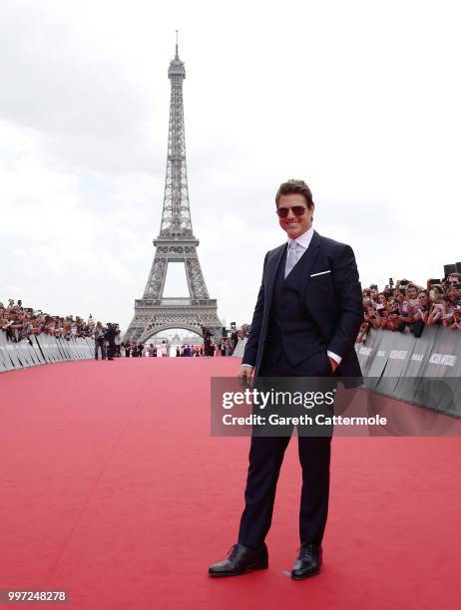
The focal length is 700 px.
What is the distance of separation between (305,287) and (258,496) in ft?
3.36

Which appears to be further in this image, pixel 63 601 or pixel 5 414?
pixel 5 414

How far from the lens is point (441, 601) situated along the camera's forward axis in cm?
288

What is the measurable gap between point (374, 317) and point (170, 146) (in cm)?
6034

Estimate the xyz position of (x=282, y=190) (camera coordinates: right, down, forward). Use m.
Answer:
(0.26, -0.56, 3.41)

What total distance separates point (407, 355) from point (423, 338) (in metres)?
0.60

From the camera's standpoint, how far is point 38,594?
291cm

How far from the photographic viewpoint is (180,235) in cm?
6812

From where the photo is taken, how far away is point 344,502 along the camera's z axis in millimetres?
4508

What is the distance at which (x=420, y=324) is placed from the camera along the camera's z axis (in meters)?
10.3

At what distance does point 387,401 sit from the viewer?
1034 cm

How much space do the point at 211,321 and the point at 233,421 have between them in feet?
182

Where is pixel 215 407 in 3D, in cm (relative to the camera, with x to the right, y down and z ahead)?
(-23, 151, 1027)

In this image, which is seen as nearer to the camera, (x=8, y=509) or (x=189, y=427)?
(x=8, y=509)

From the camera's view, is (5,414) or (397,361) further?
(397,361)

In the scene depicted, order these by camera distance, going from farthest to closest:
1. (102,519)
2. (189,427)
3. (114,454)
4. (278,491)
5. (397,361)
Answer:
(397,361) → (189,427) → (114,454) → (278,491) → (102,519)

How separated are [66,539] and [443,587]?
1.90 metres

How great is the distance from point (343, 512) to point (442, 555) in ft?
2.90

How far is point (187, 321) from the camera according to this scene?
64.1 metres

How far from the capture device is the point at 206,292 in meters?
64.9

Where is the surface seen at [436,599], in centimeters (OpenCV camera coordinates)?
(86, 123, 291)

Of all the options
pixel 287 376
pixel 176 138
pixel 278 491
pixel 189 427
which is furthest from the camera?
pixel 176 138

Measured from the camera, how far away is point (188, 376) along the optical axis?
17594 millimetres
